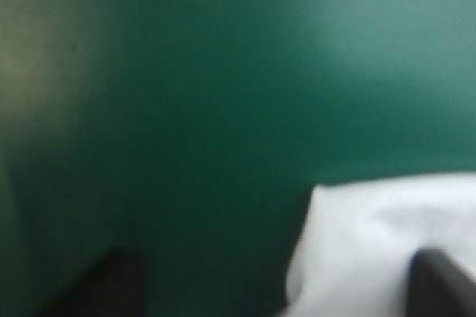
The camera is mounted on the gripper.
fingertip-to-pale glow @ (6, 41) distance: 8 cm
